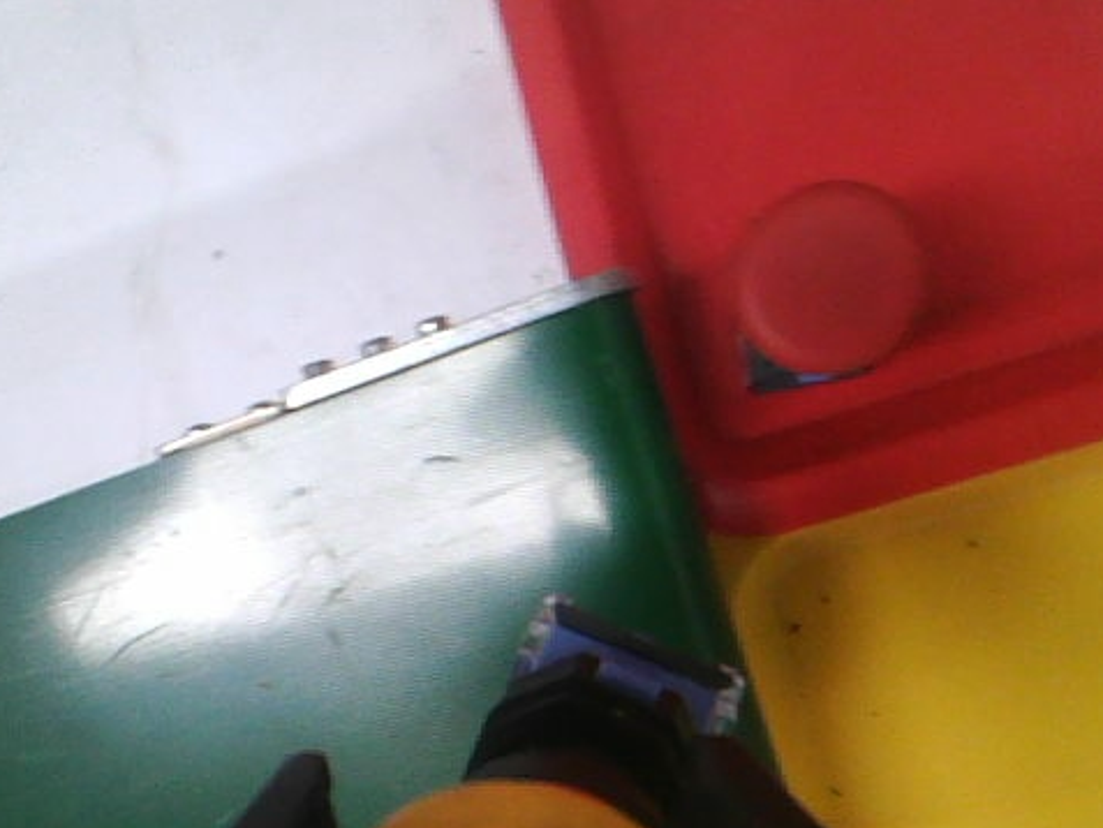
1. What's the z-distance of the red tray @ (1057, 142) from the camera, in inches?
The range from the camera to the red tray @ (1057, 142) is 11.4 in.
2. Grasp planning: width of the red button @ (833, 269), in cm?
The breadth of the red button @ (833, 269) is about 3.6 cm.
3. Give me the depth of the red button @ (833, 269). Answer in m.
The red button @ (833, 269) appears at a camera distance of 0.224 m.
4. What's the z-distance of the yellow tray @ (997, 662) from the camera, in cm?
From the lens, the yellow tray @ (997, 662) is about 30.0 cm away.
